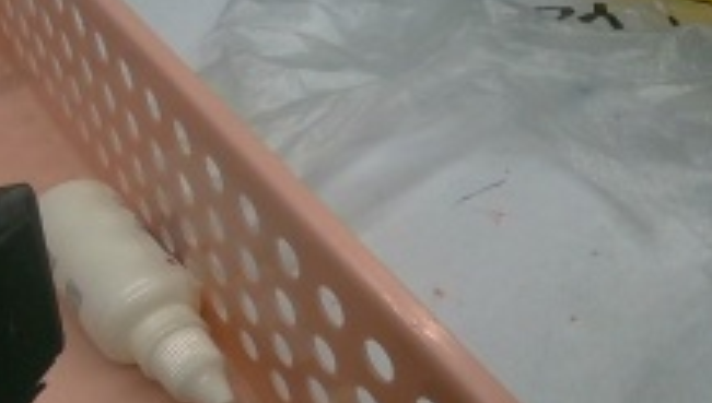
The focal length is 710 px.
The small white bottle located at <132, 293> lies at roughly 18 centimeters from the camera.
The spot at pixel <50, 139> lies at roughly 27 centimeters from the camera.
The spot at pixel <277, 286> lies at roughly 16 centimeters from the camera.
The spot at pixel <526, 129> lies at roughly 29 centimeters from the camera.
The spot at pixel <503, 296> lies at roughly 23 centimeters from the camera.
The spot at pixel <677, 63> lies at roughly 33 centimeters from the camera.
